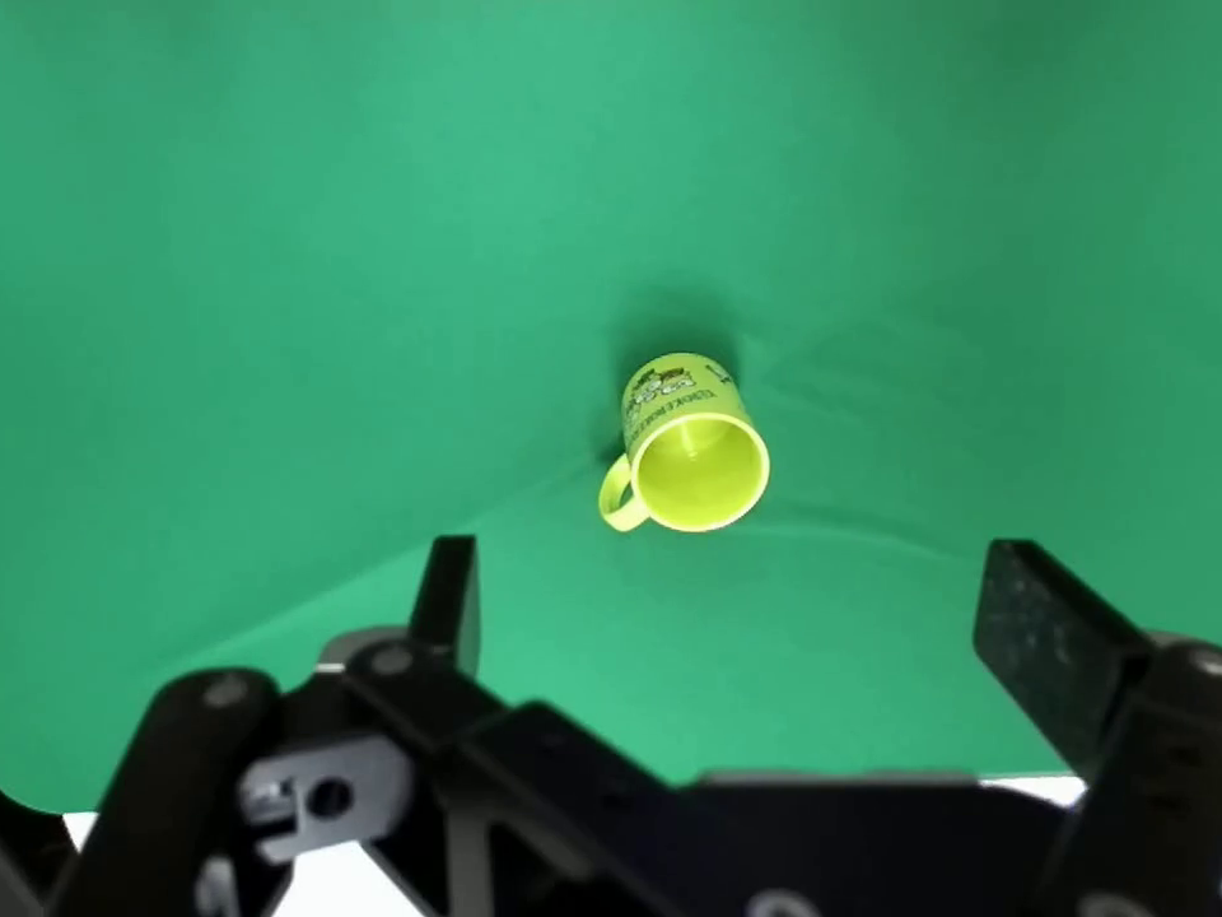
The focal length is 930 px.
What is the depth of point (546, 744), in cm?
9.2
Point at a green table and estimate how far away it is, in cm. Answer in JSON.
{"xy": [250, 320], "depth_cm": 62.7}
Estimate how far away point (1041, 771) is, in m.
0.86
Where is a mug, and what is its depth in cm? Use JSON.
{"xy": [699, 473], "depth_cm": 64.4}
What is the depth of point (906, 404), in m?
0.67
